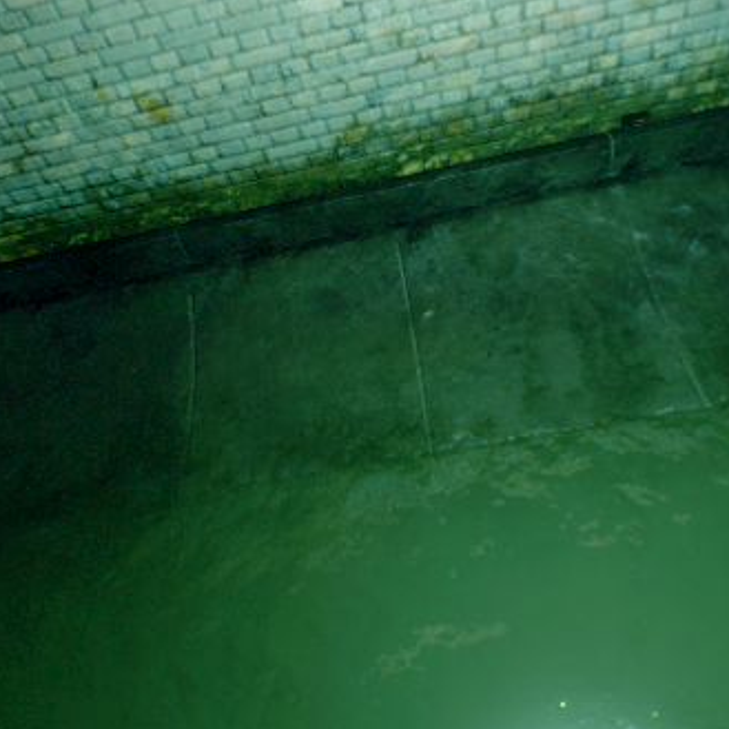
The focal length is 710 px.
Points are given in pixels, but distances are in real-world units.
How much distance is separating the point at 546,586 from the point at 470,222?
1931 millimetres

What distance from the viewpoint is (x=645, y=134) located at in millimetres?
3736

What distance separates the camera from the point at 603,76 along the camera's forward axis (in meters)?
3.58

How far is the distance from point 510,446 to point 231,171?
6.91 ft

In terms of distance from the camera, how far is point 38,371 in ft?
13.8

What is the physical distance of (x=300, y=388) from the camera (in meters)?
3.81

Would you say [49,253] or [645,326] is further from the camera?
[49,253]

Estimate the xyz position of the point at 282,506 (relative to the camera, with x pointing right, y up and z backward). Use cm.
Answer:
(-40, -66, -355)

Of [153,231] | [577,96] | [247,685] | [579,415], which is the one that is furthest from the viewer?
[153,231]

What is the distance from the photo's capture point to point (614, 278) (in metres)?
3.74

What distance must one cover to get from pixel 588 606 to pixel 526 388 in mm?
1009

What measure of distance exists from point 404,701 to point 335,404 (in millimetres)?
1389

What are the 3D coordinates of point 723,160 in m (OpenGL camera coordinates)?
(1.96, 1.13, -3.81)

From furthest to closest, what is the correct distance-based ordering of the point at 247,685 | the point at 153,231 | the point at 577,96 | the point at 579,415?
the point at 153,231 → the point at 577,96 → the point at 579,415 → the point at 247,685

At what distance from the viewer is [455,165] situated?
3928mm

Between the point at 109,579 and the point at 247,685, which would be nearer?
the point at 247,685

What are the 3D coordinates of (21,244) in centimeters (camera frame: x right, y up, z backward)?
(-209, 74, -419)

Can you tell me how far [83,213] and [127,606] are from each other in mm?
2166

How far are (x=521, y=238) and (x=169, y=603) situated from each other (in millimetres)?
2554

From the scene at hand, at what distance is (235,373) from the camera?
395cm

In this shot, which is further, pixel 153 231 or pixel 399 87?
pixel 153 231

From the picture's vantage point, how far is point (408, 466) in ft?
11.5

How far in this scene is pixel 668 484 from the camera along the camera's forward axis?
3205 millimetres
